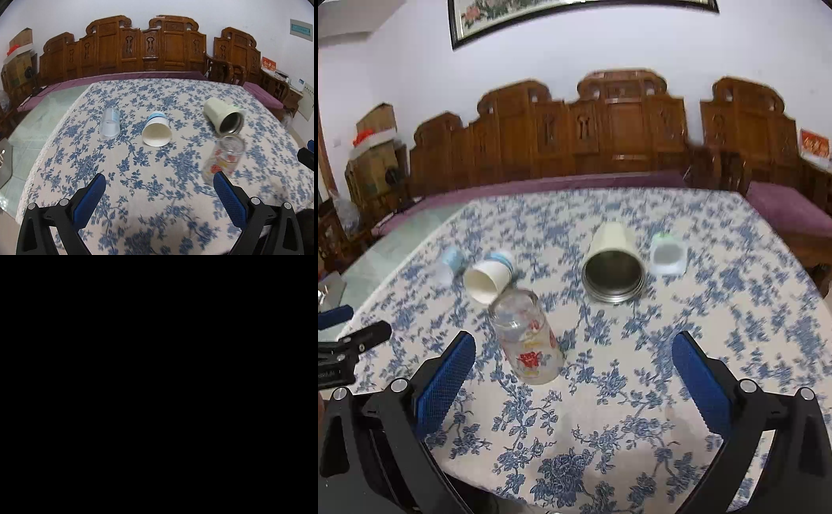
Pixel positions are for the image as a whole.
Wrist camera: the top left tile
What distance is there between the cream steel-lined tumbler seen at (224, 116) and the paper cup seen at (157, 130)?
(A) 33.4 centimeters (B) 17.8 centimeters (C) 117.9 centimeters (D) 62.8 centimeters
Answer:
(B)
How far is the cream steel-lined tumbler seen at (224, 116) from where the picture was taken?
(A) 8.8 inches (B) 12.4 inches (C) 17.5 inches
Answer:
(B)
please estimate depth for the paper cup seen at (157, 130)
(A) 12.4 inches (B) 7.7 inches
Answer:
(A)
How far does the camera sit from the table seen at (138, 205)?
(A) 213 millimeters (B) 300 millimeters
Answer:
(A)
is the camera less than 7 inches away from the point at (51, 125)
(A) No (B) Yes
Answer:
(A)
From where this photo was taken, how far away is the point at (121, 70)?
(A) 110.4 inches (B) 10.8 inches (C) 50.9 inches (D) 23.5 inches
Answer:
(C)
